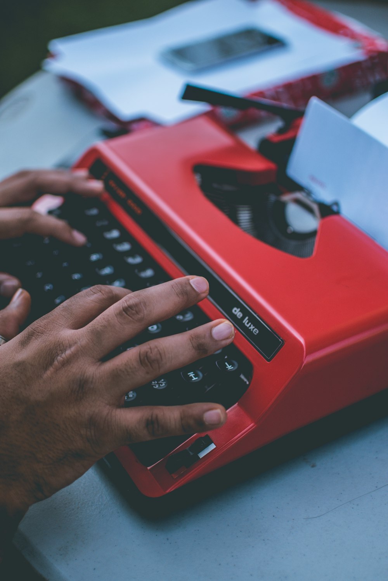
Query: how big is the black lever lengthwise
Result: Around 103 millimetres.
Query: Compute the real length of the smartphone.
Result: Around 130 millimetres.
